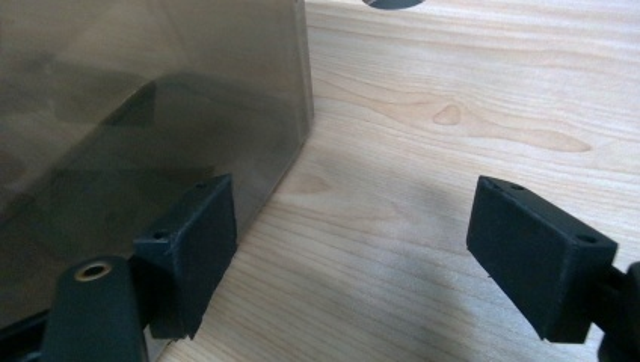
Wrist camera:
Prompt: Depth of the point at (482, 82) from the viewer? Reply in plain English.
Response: The point at (482, 82) has a depth from the camera of 16.7 cm.

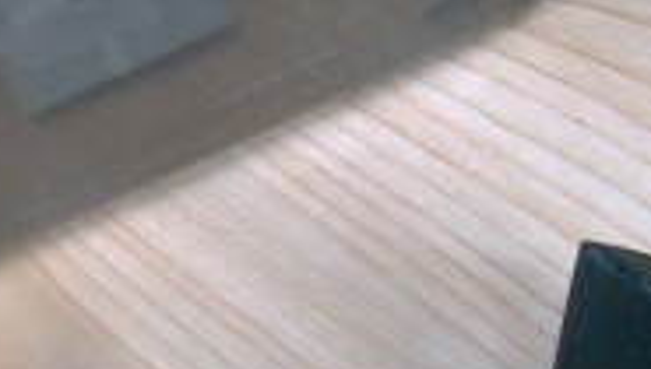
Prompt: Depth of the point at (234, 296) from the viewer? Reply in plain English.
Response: The point at (234, 296) has a depth from the camera of 12.9 cm.

